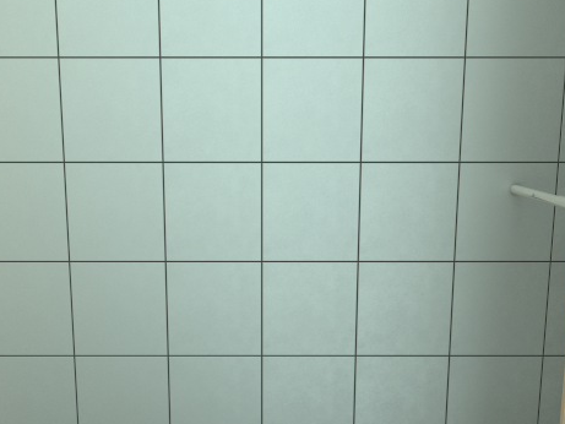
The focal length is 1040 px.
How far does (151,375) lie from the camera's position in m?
3.56

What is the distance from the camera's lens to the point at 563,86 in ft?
11.5

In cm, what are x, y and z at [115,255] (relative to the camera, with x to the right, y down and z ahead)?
(-56, 15, 352)

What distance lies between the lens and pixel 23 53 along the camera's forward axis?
11.4ft

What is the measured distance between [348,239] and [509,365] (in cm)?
71

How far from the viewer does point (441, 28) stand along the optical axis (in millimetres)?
3484

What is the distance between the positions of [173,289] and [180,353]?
221mm

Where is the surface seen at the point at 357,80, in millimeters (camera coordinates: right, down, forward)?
(238, -404, 3492)

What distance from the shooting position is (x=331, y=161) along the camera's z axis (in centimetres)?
351

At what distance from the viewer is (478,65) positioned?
11.5ft

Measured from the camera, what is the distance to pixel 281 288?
3.54 m

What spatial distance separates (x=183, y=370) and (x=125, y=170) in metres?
0.69

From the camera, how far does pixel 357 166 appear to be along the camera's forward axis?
3514 millimetres

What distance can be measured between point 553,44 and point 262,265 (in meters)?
1.15

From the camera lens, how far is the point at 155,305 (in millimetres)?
3540

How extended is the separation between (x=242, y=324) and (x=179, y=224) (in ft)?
1.29

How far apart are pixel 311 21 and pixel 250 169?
493mm

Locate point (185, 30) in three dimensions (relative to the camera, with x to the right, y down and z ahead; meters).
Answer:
(-0.31, -0.56, 3.47)
